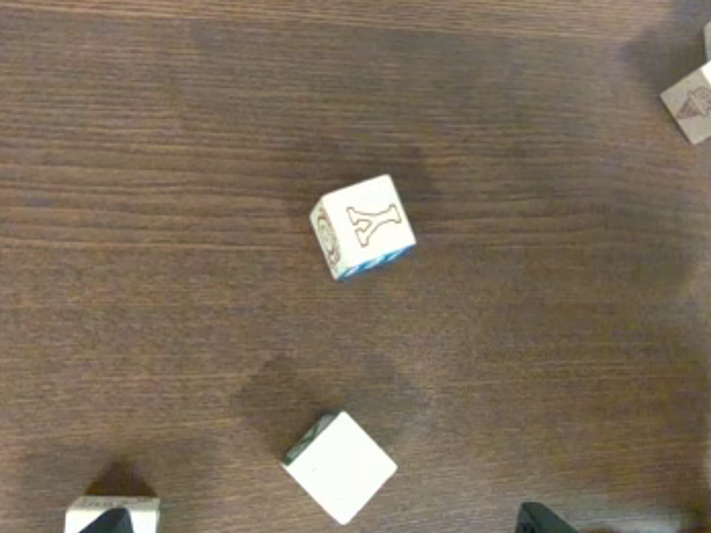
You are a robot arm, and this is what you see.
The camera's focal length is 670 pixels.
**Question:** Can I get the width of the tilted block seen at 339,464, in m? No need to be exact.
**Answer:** 0.03

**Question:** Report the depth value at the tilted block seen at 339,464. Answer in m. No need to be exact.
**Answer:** 0.25

